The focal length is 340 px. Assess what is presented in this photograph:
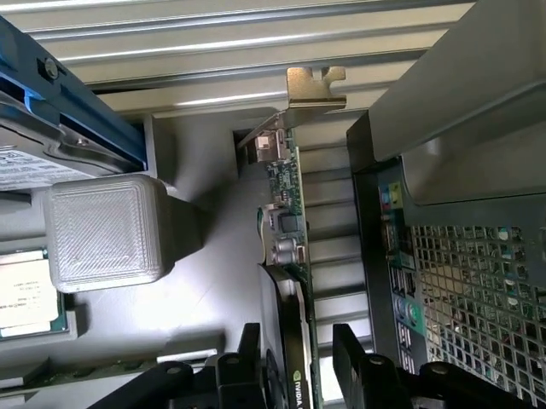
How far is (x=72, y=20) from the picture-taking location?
23.0 cm

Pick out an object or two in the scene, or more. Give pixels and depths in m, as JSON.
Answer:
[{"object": "gpu", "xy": [290, 214], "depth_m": 0.155}, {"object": "grey ribbed block", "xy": [102, 230], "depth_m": 0.083}, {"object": "worktop", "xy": [212, 297], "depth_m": 0.221}]

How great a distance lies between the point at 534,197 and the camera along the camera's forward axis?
0.10m

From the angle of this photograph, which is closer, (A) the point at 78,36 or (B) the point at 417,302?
(B) the point at 417,302

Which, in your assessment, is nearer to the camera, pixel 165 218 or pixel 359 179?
pixel 165 218

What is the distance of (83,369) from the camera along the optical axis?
208 mm

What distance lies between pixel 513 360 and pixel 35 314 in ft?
0.79

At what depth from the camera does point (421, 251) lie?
6.77 inches

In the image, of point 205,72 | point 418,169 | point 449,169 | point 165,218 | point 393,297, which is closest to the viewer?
point 165,218

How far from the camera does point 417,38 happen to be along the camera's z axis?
0.803 feet

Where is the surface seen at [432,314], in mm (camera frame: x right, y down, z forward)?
(81, 54, 168)

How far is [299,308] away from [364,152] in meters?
0.10

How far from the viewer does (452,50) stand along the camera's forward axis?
106 mm

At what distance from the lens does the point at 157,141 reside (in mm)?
192

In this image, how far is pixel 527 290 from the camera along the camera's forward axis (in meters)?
0.11

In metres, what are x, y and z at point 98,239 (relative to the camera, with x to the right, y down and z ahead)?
(-0.043, 0.008, 0.083)

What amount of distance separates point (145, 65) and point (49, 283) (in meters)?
0.16

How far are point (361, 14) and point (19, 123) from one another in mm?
232
